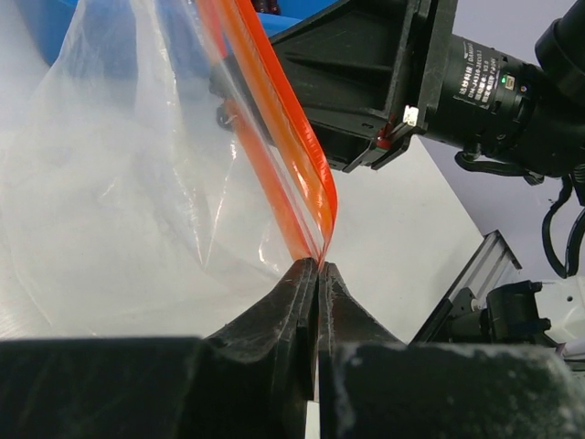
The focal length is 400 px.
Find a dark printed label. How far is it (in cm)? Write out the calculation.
Location: (481, 64)
Endpoints: (463, 72), (498, 78)
Apparent span = sqrt((498 - 463)^2 + (78 - 72)^2) = 36 px
Actual span: about 1.9 cm
Distance from the camera = focal length * actual span / apparent span = 400 * 1.9 / 36 = 21.1 cm
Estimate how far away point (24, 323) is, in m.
0.29
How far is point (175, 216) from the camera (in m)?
0.39
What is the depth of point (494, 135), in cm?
21.4
